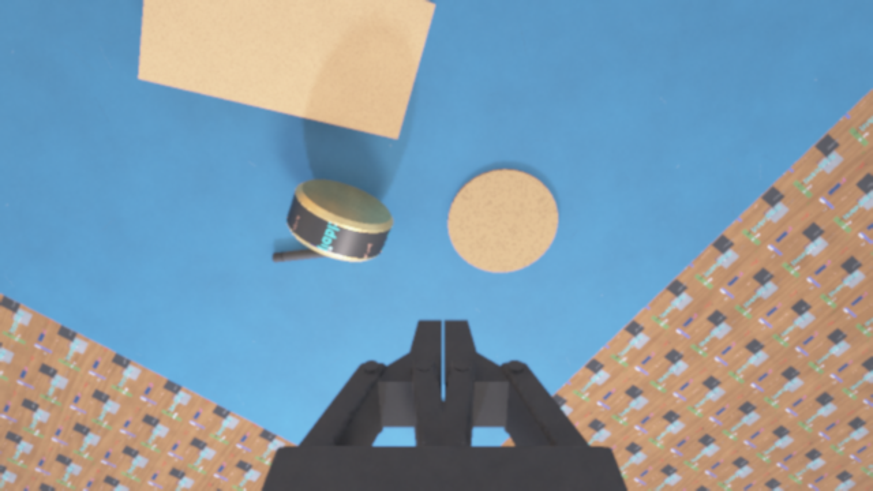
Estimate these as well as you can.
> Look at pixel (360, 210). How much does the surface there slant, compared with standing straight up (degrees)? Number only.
0
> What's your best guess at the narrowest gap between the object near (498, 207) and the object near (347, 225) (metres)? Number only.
0.056
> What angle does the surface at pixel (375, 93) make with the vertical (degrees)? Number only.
72
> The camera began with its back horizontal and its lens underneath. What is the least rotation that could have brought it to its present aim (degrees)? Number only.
24
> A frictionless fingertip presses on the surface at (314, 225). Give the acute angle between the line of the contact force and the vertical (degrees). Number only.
22
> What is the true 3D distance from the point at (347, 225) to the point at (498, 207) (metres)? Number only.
0.149
